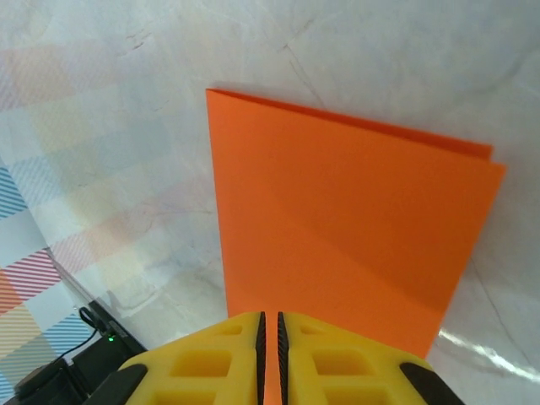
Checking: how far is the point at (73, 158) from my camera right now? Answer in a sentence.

The z-distance from the camera to the point at (73, 158) is 27.3 cm.

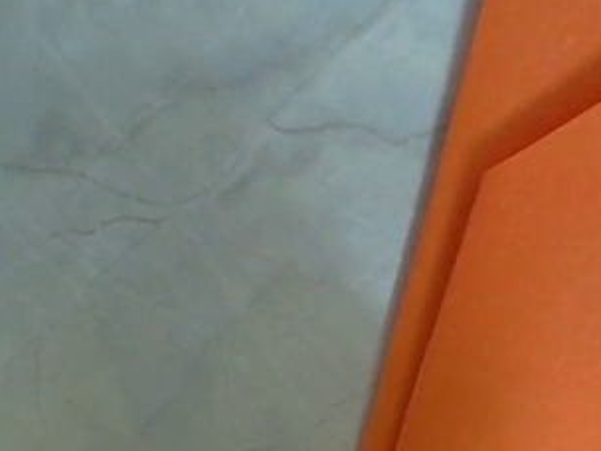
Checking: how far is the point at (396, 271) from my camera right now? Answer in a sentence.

The z-distance from the camera to the point at (396, 271) is 8.0 cm.

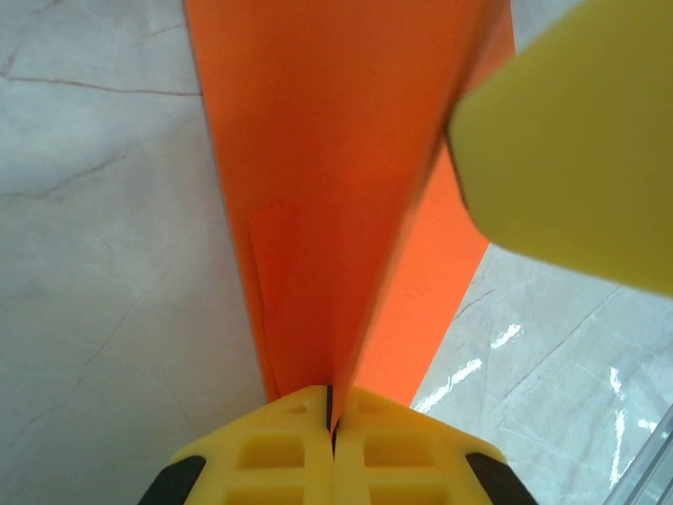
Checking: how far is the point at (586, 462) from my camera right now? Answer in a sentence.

The z-distance from the camera to the point at (586, 462) is 17.1 cm.

